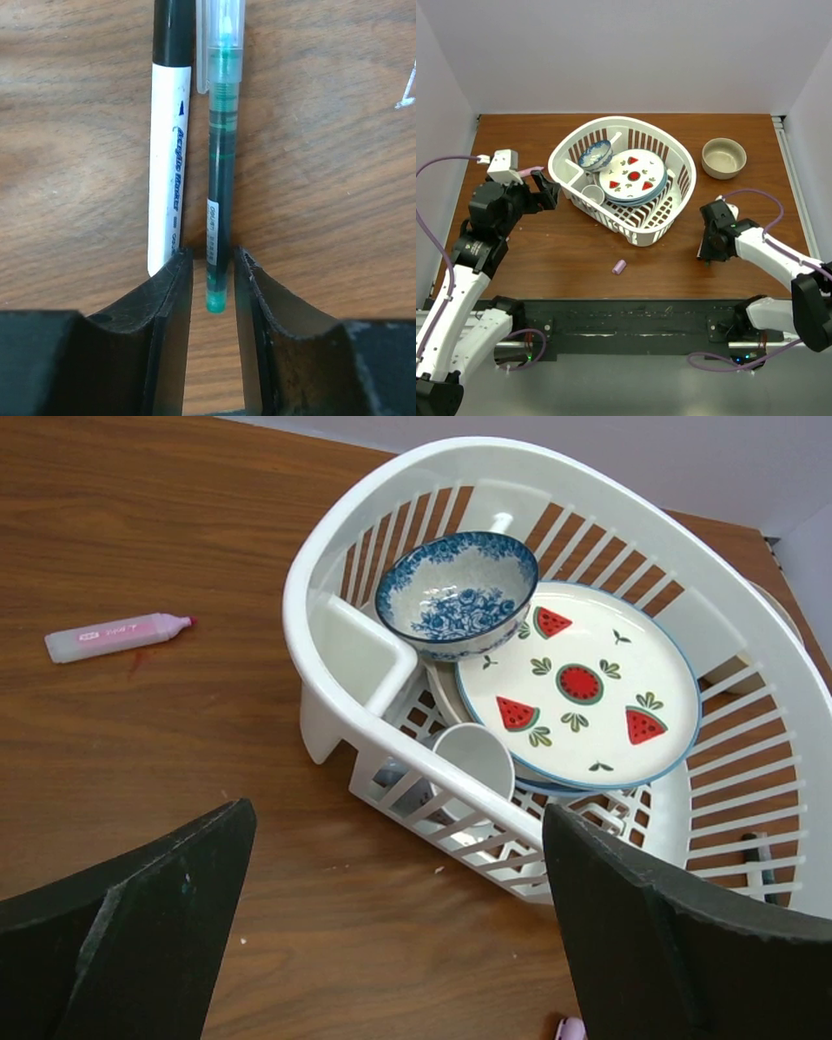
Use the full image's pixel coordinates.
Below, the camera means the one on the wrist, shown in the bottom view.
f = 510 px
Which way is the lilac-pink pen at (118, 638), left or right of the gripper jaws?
Left.
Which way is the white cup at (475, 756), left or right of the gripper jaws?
Right.
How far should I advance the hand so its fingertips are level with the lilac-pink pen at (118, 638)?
22.5 cm.
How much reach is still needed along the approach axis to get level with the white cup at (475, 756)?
13.8 cm.
